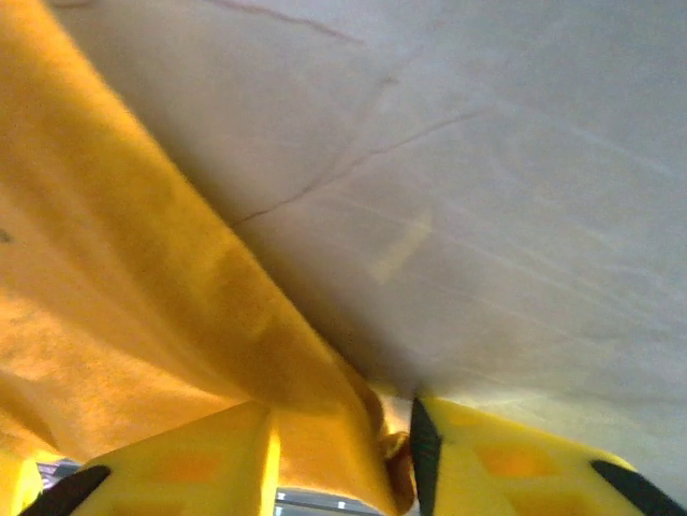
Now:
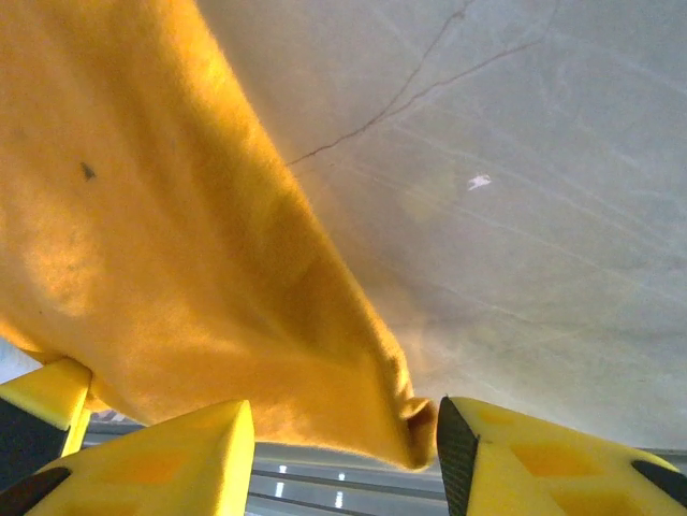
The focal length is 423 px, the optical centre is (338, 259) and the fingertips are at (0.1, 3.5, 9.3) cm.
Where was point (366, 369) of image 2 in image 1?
[343, 416]
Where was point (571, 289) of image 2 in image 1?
[542, 356]
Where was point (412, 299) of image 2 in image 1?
[381, 357]
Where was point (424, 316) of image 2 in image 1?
[394, 374]
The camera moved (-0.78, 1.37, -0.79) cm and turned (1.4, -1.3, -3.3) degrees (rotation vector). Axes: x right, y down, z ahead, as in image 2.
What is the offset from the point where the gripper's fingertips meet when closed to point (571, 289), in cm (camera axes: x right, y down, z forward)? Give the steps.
In image 1: (542, 356)
Lens distortion: small
With the camera's turn undone = (542, 356) rotated by (-1.4, 1.3, 3.3) degrees = (549, 380)
Disparity in y = 380 - 289 = 91 px
Pixels from centre = 380 - 259 = 121 px
Depth = (focal length * move down - pixels from centre * move ahead) / disparity = (423 * 1.37 - 121 * (-0.79)) / 91 = (579.51 - (-95.59)) / 91 = 675.1 / 91 = 7.4 cm
Right of the camera = (x - centre x) * depth / focal length = (571 - 338) * 7.4 / 423 = 4.1 cm
Down from the camera = (y - centre y) * depth / focal length = (289 - 259) * 7.4 / 423 = 0.5 cm
From the fingertips = (right, down, depth) - fingertips = (4.1, 0.5, 7.4) - (0.1, 3.5, 9.3) = (4.0, -3.0, -1.9) cm
Between the fingers? no
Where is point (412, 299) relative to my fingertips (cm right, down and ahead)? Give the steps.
In image 1: (381, 357)
Lens distortion: small
With the camera's turn undone = (381, 357) rotated by (-1.4, 1.3, 3.3) degrees = (385, 371)
Disparity in y = 371 - 299 = 72 px
Pixels from centre = 371 - 259 = 112 px
Depth = (focal length * move down - pixels from centre * move ahead) / disparity = (423 * 1.37 - 112 * (-0.79)) / 72 = (579.51 - (-88.48)) / 72 = 667.99 / 72 = 9.3 cm
Right of the camera = (x - centre x) * depth / focal length = (412 - 338) * 9.3 / 423 = 1.6 cm
Down from the camera = (y - centre y) * depth / focal length = (299 - 259) * 9.3 / 423 = 0.9 cm
From the fingertips = (right, down, depth) - fingertips = (1.6, 0.9, 9.3) - (0.1, 3.5, 9.3) = (1.5, -2.6, 0.0) cm
Between the fingers? no
